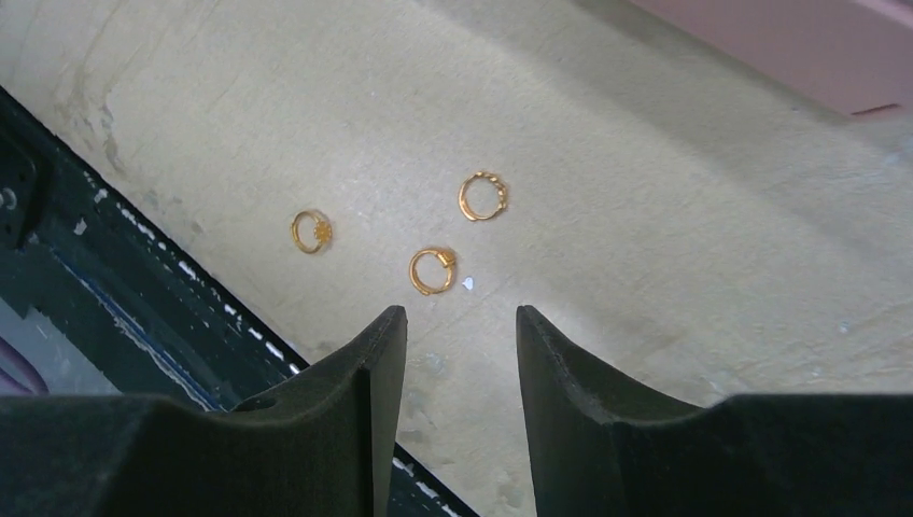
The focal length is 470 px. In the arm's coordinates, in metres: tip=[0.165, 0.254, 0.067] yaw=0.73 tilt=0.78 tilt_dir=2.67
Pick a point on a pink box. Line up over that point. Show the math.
Pink box: pixel (831, 45)
Spot straight below the gripper: (508, 277)
Offset right in the picture ≈ 0.094 m
Offset up in the picture ≈ 0.075 m
Picture right, in the arm's axes = (cos(yaw), sin(yaw)) = (cos(0.73), sin(0.73)) = (0.745, 0.667)
Picture up, in the arm's axes = (-sin(yaw), cos(yaw)) = (-0.667, 0.745)
Move = offset right * picture right + offset up * picture up = 0.094 * (0.745, 0.667) + 0.075 * (-0.667, 0.745) = (0.020, 0.119) m
Target = tip + move = (0.165, 0.254) + (0.020, 0.119) = (0.185, 0.373) m
Length of the move = sqrt(0.020^2 + 0.119^2) = 0.121 m
Lined up before moving (within 0.02 m)? 0.121 >= 0.02, so no
